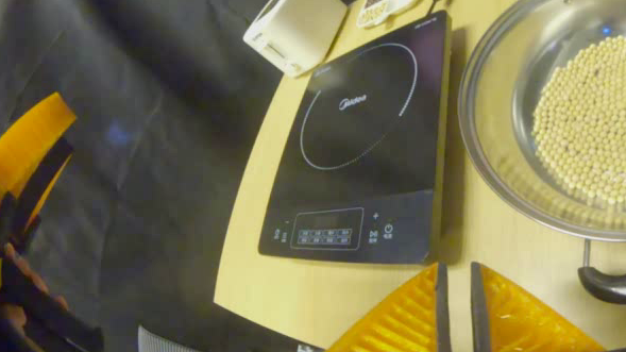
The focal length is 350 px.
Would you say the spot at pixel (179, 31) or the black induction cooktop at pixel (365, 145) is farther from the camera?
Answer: The spot at pixel (179, 31)
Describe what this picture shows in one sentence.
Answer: An open orange-fingered gripper is over a light wooden table with a black induction cooktop and a metal pan of small, round, pale yellow beads or beans.
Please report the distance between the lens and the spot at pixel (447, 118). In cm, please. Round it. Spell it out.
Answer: Thirty-five centimetres
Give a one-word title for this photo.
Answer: Kitchenware
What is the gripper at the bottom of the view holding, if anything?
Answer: Nothing, it's empty
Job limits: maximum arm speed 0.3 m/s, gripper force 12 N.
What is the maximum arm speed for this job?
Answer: 0.3 m/s
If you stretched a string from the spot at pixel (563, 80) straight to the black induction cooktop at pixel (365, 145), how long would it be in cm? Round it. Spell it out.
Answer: Twenty-three centimetres
